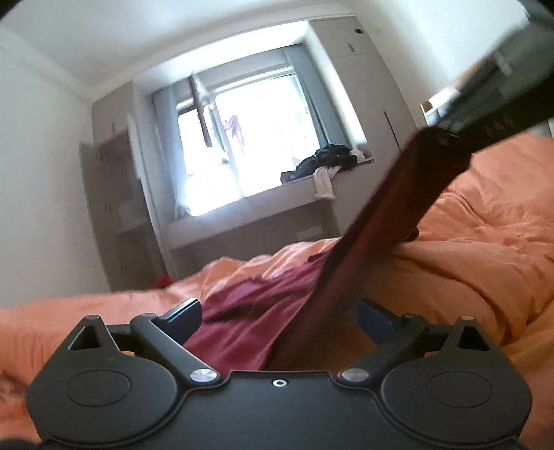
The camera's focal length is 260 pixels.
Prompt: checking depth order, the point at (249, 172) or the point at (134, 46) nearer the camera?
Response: point at (134, 46)

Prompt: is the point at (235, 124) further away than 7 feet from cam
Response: Yes

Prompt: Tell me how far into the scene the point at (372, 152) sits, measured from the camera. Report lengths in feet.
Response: 6.3

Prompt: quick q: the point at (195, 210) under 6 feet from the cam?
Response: No

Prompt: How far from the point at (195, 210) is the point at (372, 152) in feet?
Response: 5.7

